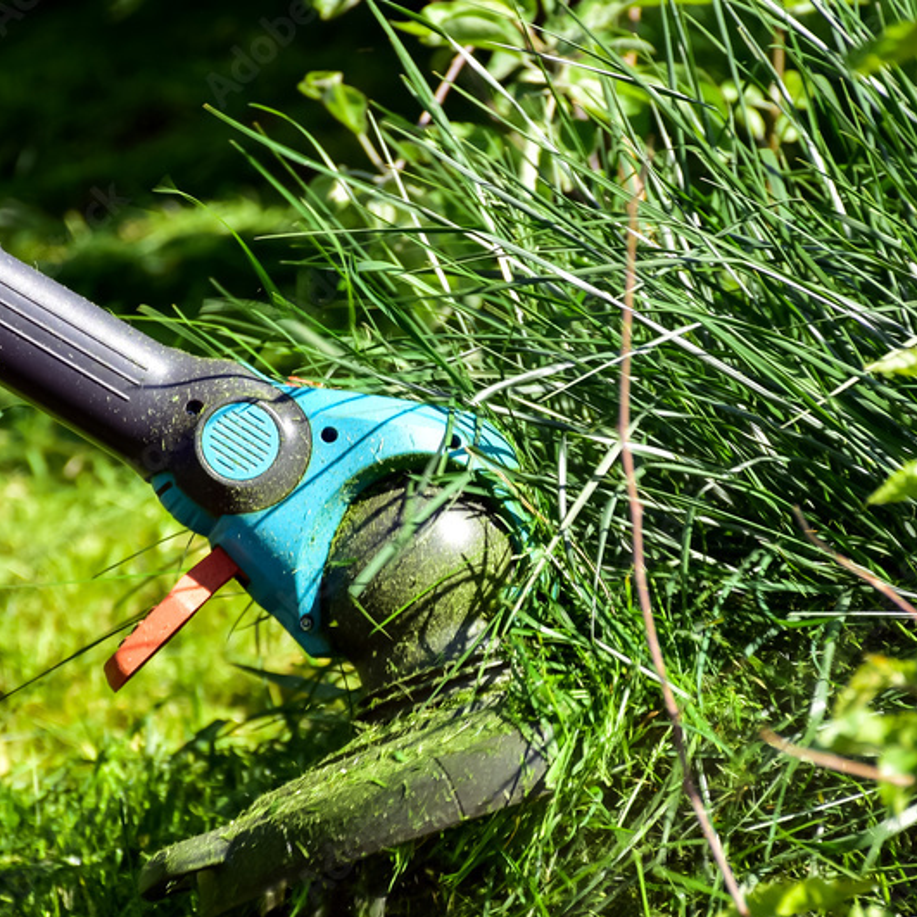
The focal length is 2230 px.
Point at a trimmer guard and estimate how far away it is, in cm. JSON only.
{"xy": [360, 803], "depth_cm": 109.3}
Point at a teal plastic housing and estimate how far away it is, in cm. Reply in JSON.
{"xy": [332, 489], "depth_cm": 119.1}
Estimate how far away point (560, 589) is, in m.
1.208
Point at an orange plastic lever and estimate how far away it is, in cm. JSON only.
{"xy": [170, 615], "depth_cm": 119.3}
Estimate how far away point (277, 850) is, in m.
1.101
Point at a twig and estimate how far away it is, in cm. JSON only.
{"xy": [657, 646], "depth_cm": 103.0}
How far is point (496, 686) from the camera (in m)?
1.175
